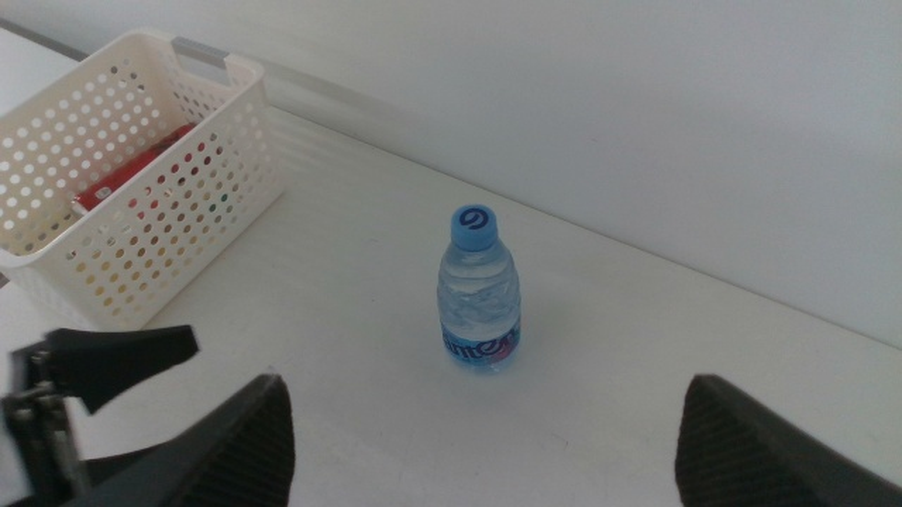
Q1. What is the fingertip distance to the blue cap near 474,224 (cm)?
A1. 31.6 cm.

Q2. In gripper-forward terms, how far away is the bottle near 477,272 from the tips (cm)?
A2. 31.9 cm.

